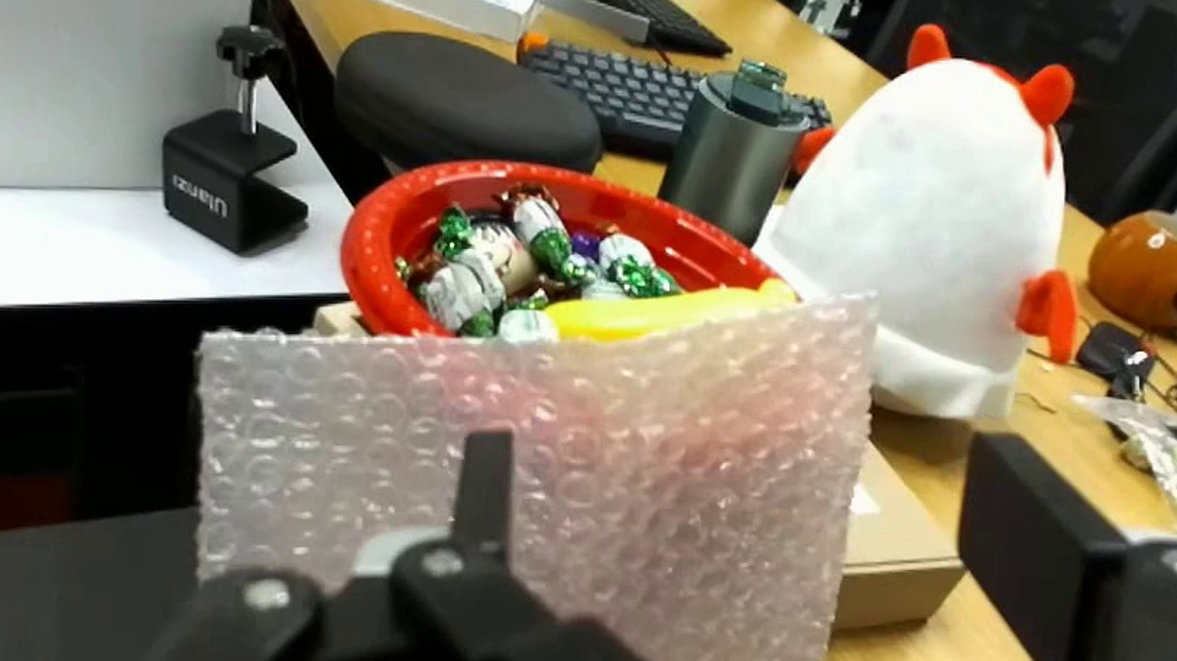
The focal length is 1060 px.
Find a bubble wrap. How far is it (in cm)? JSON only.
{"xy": [677, 489], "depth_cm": 29.4}
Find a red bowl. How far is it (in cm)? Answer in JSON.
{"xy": [373, 255], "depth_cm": 32.0}
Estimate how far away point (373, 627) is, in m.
0.12
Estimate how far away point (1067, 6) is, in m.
1.50
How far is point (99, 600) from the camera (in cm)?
41.4
